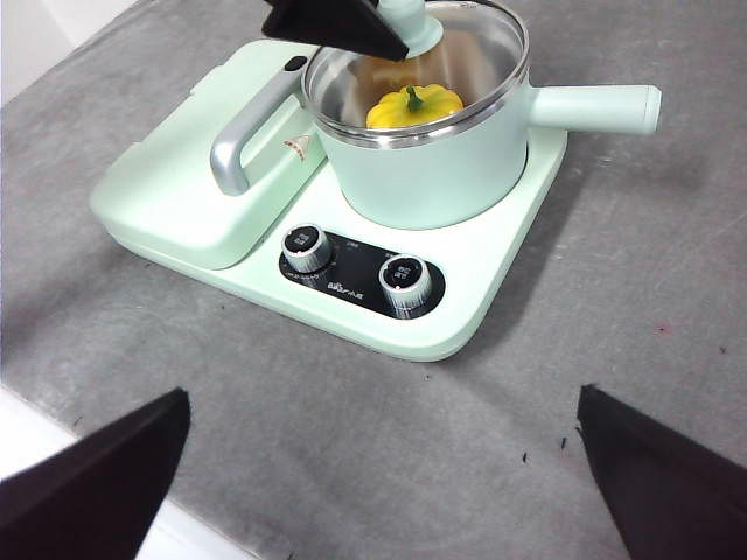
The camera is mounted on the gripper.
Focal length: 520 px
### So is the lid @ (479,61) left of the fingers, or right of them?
right

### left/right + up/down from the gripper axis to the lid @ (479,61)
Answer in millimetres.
right: 70, up: 81

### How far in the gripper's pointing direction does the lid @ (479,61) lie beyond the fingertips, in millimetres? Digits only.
314

